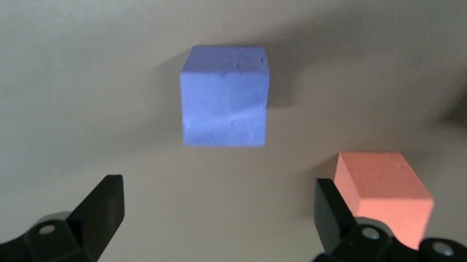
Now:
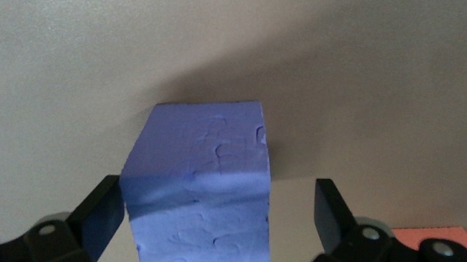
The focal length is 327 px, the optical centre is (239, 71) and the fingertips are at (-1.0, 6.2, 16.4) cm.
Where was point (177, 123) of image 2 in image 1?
[211, 54]
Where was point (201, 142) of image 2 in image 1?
[227, 61]
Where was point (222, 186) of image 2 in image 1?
[241, 81]
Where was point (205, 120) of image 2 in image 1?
[228, 53]
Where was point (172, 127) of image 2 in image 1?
[207, 55]
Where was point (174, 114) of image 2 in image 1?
[208, 50]
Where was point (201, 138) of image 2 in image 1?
[227, 60]
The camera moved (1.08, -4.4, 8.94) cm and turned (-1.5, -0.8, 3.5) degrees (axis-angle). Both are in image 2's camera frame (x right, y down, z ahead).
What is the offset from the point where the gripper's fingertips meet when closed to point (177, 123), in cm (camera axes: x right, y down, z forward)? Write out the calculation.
In image 1: (211, 54)
Lens distortion: small
Without the rotation = (211, 54) rotated by (1.5, 0.8, -3.5) degrees = (214, 47)
Parallax in y = 47 - 123 = -76 px
Pixels from centre = 47 - 71 = -24 px
Depth = (focal length * move down - pixels from centre * move ahead) / parallax = (327 * (-4.4) - (-24) * 8.94) / (-76) = (-1438.8 - (-214.56)) / (-76) = -1224.24 / (-76) = 16.1 cm
Right of the camera = (x - centre x) * depth / focal length = (177 - 239) * 16.1 / 327 = -3.1 cm
Down from the camera = (y - centre y) * depth / focal length = (123 - 71) * 16.1 / 327 = 2.6 cm
From the fingertips = (right, down, depth) - fingertips = (-3.1, 2.6, 16.1) - (-1.0, 6.2, 16.4) = (-2.1, -3.6, -0.3) cm
Between the fingers? no
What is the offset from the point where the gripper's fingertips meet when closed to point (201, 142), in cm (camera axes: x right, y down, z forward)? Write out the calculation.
In image 1: (227, 61)
Lens distortion: small
Without the rotation = (227, 61) rotated by (1.5, 0.8, -3.5) degrees = (231, 53)
Parallax in y = 53 - 142 = -89 px
Pixels from centre = 53 - 71 = -18 px
Depth = (focal length * move down - pixels from centre * move ahead) / parallax = (327 * (-4.4) - (-18) * 8.94) / (-89) = (-1438.8 - (-160.92)) / (-89) = -1277.88 / (-89) = 14.4 cm
Right of the camera = (x - centre x) * depth / focal length = (201 - 239) * 14.4 / 327 = -1.7 cm
Down from the camera = (y - centre y) * depth / focal length = (142 - 71) * 14.4 / 327 = 3.1 cm
From the fingertips = (right, down, depth) - fingertips = (-1.7, 3.1, 14.4) - (-1.0, 6.2, 16.4) = (-0.7, -3.1, -2.0) cm
Between the fingers? no
